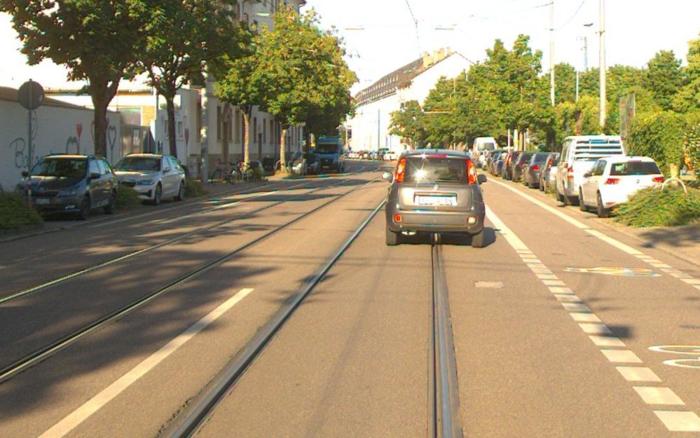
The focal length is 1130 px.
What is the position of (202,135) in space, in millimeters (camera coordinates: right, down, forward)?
(-7722, -4209, 60212)

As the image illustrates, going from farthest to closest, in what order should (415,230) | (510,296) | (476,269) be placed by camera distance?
(415,230)
(476,269)
(510,296)

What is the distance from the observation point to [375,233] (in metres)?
20.7

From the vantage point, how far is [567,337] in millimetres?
9467

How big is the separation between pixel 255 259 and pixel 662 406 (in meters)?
9.84

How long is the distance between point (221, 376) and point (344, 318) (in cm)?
260

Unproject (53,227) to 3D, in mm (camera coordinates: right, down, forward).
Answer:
(-6485, 161, 25662)

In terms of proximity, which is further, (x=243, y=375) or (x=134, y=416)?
(x=243, y=375)

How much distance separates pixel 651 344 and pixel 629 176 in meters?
18.8

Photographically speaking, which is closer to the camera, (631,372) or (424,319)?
(631,372)

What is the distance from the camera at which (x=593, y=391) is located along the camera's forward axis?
736 centimetres

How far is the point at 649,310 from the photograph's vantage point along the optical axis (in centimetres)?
1127

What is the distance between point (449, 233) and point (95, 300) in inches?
295

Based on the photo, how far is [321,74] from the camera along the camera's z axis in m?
73.8

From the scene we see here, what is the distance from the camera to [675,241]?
20.0 meters

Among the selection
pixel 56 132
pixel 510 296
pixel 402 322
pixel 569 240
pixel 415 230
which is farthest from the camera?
pixel 56 132

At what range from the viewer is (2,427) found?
21.7 ft

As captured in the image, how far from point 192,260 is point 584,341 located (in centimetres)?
818

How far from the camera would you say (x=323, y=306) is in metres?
11.3

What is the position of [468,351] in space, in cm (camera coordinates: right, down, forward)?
(91, 96, 870)

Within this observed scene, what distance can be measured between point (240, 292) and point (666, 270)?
6151 millimetres

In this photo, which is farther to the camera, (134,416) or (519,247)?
(519,247)

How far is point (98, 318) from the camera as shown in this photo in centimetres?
1086
